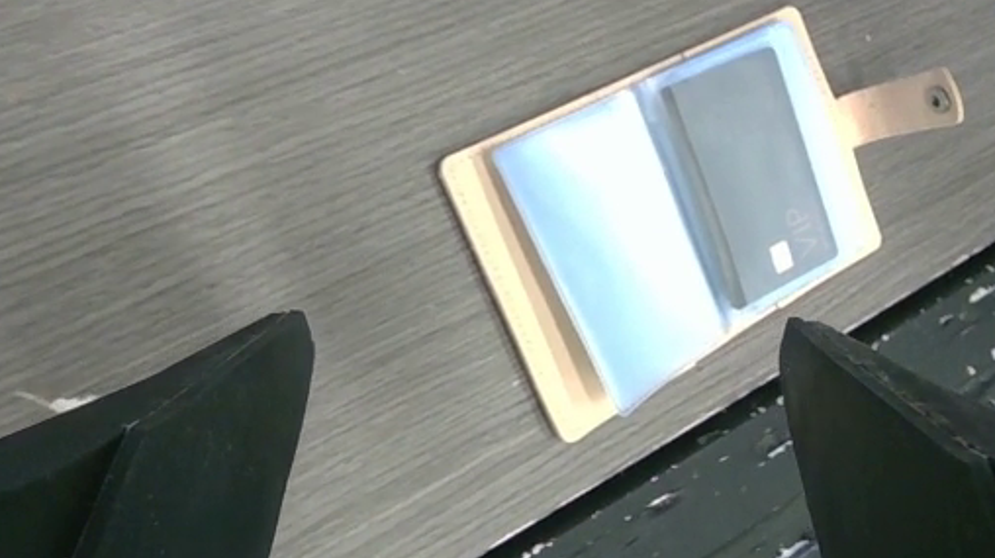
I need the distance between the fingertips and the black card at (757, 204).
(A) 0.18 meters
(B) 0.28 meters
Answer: A
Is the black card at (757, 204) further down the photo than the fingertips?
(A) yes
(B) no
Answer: B
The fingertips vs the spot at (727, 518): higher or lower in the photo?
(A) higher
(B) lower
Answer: A
